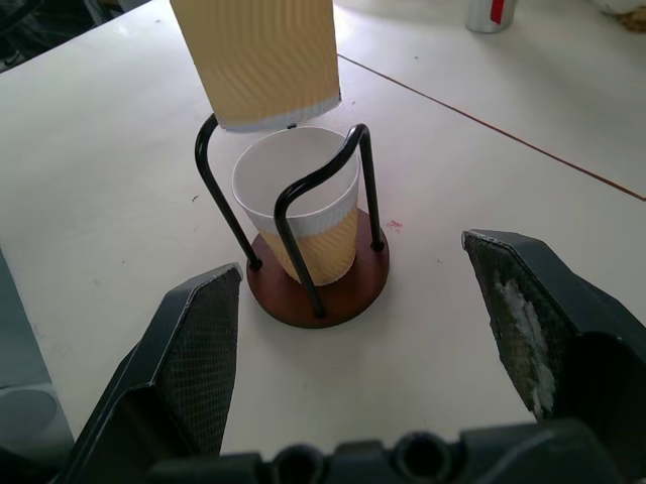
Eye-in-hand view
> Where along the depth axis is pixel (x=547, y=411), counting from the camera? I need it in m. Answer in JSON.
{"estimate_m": 0.067}
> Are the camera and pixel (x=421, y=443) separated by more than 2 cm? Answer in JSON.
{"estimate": true}
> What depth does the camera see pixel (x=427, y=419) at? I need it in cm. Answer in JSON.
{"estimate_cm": 22.5}
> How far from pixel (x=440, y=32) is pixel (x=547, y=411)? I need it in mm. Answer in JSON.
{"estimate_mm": 495}
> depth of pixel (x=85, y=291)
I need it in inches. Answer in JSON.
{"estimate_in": 12.1}
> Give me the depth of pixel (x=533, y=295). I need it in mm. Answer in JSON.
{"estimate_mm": 69}
